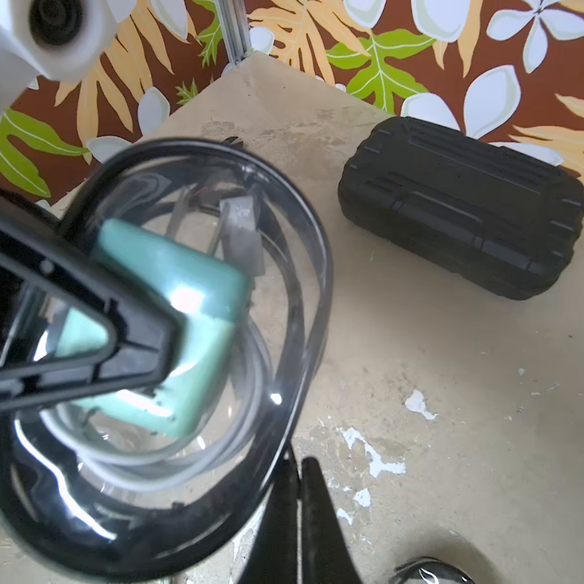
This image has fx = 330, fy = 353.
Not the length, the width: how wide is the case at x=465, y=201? 5.5 inches
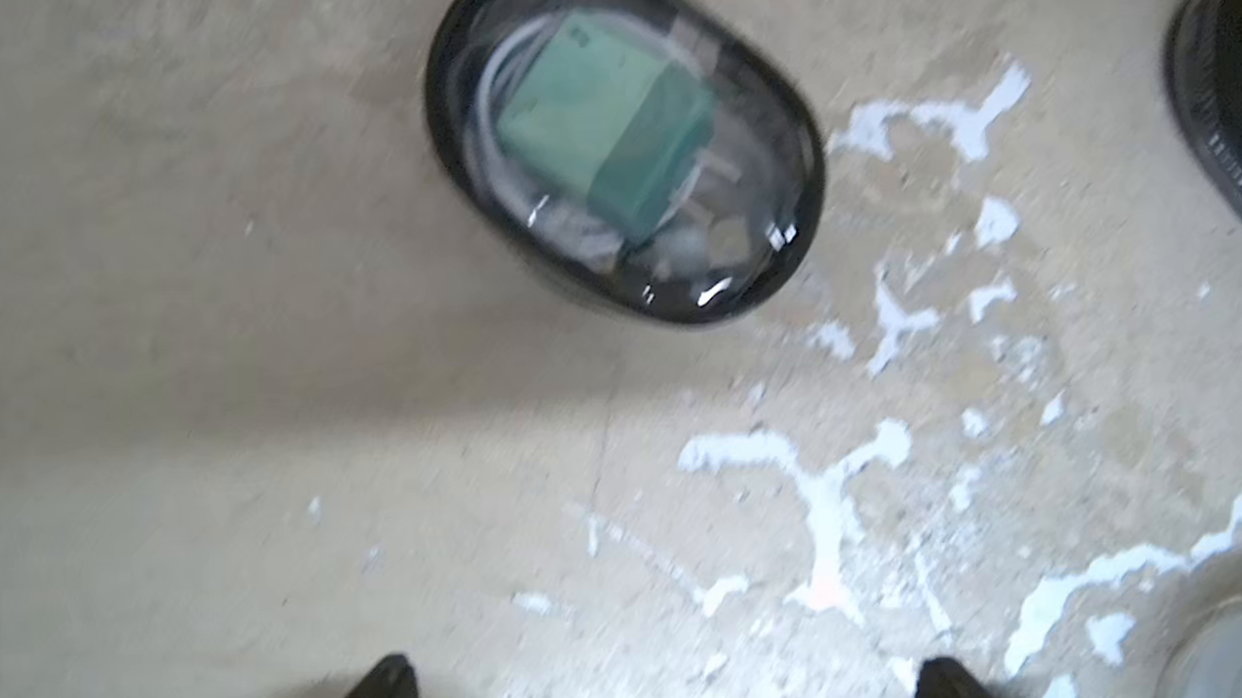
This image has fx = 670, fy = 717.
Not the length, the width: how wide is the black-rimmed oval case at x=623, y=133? 4.0 inches
